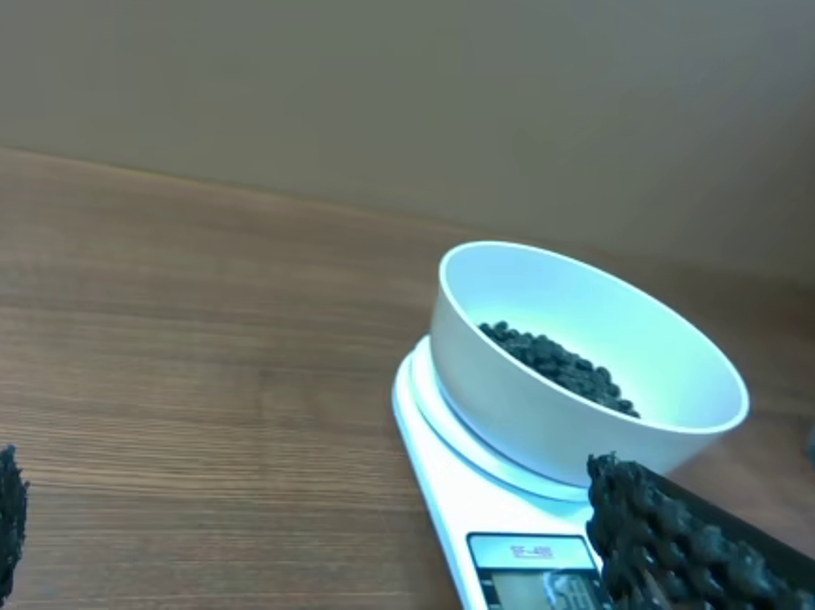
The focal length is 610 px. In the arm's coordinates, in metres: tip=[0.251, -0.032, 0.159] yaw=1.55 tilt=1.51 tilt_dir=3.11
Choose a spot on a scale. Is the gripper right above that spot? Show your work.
Scale: pixel (508, 515)
Spot straight below the gripper: below the picture
Offset right in the picture: about 0.133 m
Offset up in the picture: about 0.136 m
Picture right, in the arm's axes = (cos(yaw), sin(yaw)) = (cos(1.55), sin(1.55)) = (0.021, 1.000)
Picture up, in the arm's axes = (-sin(yaw), cos(yaw)) = (-1.000, 0.021)
Move = offset right * picture right + offset up * picture up = 0.133 * (0.021, 1.000) + 0.136 * (-1.000, 0.021) = (-0.133, 0.136) m
New position = tip + move = (0.251, -0.032) + (-0.133, 0.136) = (0.118, 0.104) m
Length of the move = sqrt((-0.133)^2 + 0.136^2) = 0.190 m
Lined up (within 0.02 m)? 0.190 >= 0.02, so no
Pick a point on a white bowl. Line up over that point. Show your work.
White bowl: pixel (516, 283)
Spot straight below the gripper: below the picture
Offset right in the picture: about 0.153 m
Offset up in the picture: about 0.276 m
Picture right, in the arm's axes = (cos(yaw), sin(yaw)) = (cos(1.55), sin(1.55)) = (0.021, 1.000)
Picture up, in the arm's axes = (-sin(yaw), cos(yaw)) = (-1.000, 0.021)
Move = offset right * picture right + offset up * picture up = 0.153 * (0.021, 1.000) + 0.276 * (-1.000, 0.021) = (-0.273, 0.159) m
New position = tip + move = (0.251, -0.032) + (-0.273, 0.159) = (-0.022, 0.127) m
Length of the move = sqrt((-0.273)^2 + 0.159^2) = 0.316 m
Lined up already (within 0.02 m)? 0.316 >= 0.02, so no
